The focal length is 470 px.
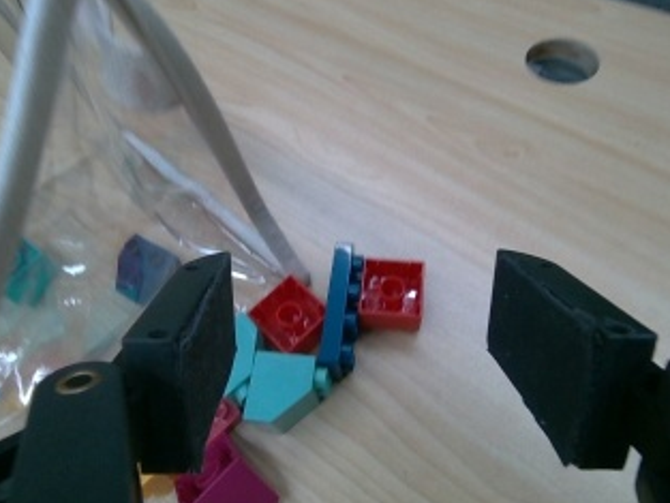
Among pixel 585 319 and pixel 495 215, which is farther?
pixel 495 215

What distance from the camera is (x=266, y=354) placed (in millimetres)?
215

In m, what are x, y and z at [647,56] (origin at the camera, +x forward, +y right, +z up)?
(0.331, 0.220, 0.137)

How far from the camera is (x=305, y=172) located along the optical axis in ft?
1.012

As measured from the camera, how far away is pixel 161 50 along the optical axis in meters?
0.123

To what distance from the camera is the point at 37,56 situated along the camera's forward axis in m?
0.081

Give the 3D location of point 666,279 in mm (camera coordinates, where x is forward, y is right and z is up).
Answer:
(249, 175, -15)

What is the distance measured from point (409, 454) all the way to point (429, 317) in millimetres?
70

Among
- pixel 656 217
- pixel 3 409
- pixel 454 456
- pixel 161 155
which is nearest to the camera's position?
pixel 454 456

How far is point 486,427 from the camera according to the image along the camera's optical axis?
222 mm

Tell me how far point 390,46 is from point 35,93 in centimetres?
32.6

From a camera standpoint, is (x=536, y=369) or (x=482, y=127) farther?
(x=482, y=127)

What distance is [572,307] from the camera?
0.077 meters

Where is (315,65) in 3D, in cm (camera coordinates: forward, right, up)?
(36.0, -1.5, 14.5)

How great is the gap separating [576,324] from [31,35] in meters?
0.105

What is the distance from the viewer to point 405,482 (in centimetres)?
21.3

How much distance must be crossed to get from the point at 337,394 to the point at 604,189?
0.650 feet

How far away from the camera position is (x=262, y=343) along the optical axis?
0.760ft

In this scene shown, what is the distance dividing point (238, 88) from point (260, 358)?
0.228 metres

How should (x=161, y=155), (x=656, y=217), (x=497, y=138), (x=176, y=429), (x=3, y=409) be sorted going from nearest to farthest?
(x=176, y=429), (x=3, y=409), (x=656, y=217), (x=497, y=138), (x=161, y=155)

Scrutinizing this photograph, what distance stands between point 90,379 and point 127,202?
27.1 centimetres

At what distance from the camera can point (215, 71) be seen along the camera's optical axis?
368mm

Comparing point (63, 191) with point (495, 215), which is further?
point (63, 191)
